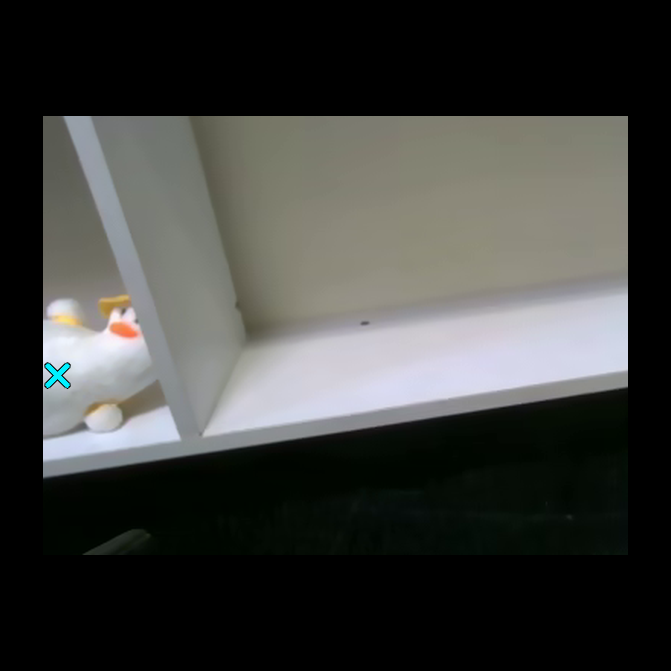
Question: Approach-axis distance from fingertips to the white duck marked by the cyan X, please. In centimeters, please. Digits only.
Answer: 20.2

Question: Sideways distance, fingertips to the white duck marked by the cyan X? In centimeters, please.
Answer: left by 21.8

